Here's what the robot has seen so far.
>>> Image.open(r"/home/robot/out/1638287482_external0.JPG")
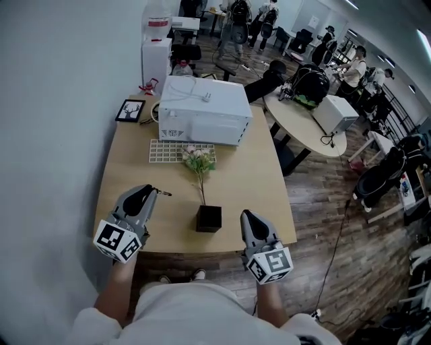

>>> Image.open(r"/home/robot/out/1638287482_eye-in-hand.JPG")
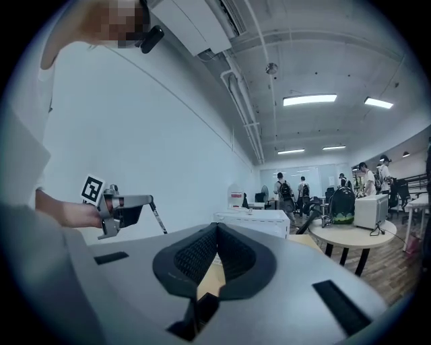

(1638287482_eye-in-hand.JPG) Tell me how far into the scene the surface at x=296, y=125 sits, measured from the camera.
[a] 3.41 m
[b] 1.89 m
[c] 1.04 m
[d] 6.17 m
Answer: a
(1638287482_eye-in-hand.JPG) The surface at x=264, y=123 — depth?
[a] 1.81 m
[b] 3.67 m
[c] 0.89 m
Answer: b
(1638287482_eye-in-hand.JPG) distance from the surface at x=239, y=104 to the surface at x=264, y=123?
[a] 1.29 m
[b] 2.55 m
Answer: b
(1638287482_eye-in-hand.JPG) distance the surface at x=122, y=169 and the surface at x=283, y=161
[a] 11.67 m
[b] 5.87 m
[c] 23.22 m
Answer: b
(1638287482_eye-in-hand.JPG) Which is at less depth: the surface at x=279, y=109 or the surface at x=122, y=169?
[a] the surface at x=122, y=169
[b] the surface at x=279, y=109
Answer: a
